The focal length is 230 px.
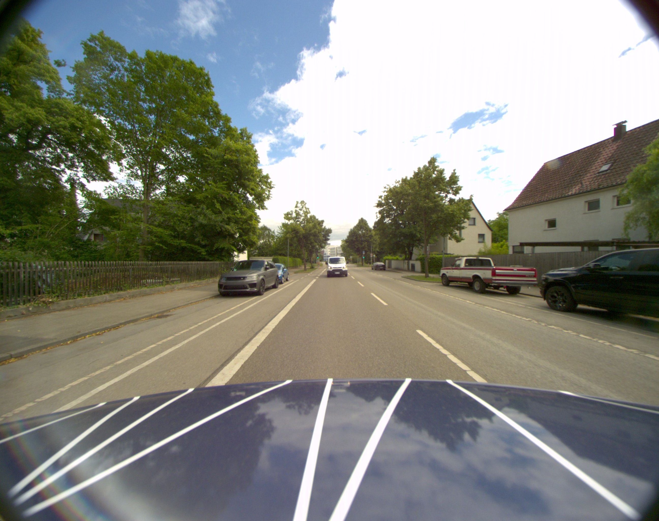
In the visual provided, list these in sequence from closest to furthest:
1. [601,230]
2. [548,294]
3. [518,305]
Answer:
[548,294] → [518,305] → [601,230]

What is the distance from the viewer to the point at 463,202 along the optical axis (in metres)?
19.5

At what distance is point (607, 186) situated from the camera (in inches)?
576

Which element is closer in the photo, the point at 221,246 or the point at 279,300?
the point at 279,300

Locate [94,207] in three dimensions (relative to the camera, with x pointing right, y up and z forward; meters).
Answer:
(-17.26, 4.07, 16.93)

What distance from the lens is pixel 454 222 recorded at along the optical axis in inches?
687

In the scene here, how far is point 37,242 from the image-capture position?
15.3m

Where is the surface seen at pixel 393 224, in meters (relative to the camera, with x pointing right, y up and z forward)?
(9.67, 5.94, 35.87)

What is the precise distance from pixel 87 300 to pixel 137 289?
6.80 feet

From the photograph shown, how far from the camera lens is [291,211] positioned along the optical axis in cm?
3586

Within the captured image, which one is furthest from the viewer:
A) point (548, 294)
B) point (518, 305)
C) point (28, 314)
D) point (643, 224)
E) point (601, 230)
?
point (601, 230)

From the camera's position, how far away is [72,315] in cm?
685

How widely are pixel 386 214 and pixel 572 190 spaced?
22.1 metres

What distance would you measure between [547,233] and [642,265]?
1603cm

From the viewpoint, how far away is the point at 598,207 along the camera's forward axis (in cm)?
1534

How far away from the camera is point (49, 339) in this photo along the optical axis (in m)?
5.04

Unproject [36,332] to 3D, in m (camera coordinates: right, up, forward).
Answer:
(-6.82, -1.59, 5.37)

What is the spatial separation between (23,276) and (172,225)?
12874 millimetres

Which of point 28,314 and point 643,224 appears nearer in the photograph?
point 28,314

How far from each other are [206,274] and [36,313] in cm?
855

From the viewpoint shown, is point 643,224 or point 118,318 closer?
point 118,318

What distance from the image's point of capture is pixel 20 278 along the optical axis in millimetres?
6065

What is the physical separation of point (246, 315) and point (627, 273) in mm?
10232
